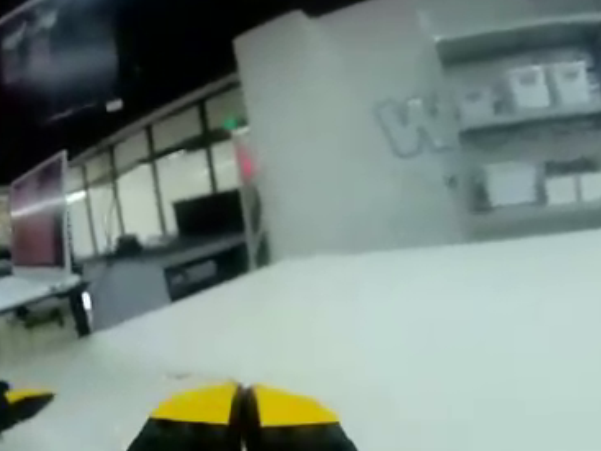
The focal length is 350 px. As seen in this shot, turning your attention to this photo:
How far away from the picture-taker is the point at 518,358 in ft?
1.088

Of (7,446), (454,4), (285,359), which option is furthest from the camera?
(454,4)

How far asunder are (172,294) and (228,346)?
6.399 feet

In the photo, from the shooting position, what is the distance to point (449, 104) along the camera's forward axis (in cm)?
226.9

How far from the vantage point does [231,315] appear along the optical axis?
708mm

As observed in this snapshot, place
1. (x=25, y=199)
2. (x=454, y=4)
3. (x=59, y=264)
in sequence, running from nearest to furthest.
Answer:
(x=59, y=264) < (x=25, y=199) < (x=454, y=4)

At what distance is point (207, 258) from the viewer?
269.6 centimetres

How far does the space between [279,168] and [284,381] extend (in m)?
3.083

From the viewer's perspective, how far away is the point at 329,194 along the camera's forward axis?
324.5 centimetres

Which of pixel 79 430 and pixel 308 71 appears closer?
pixel 79 430

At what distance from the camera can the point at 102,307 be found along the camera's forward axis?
2.574 m

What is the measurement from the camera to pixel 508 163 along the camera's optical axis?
224.3 centimetres

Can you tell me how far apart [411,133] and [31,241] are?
2.948m

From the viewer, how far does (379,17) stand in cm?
284.2

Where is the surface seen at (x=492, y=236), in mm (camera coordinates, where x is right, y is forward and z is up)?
(1565, 2508, -90)

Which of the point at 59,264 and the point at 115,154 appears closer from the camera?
the point at 59,264

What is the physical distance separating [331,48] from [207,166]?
2064mm

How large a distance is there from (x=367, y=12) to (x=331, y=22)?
380 mm

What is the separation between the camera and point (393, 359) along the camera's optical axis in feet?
1.346

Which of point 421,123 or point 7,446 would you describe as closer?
point 7,446

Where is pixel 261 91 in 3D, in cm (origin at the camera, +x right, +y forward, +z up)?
(-36.3, 334.1, 136.9)

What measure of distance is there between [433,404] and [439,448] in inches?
2.71

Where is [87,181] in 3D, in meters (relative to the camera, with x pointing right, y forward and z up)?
(-3.402, 4.816, 0.733)
